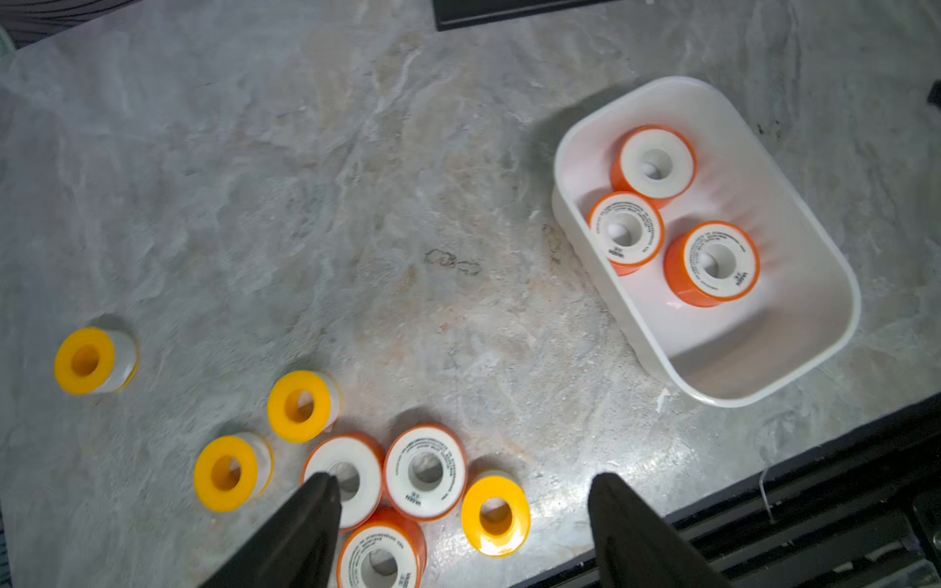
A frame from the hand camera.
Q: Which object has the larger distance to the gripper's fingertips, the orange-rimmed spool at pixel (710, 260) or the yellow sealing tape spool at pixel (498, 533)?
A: the orange-rimmed spool
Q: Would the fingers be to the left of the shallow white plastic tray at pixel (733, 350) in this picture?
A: yep
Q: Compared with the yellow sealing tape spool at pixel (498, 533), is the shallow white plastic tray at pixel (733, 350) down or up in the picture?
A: up
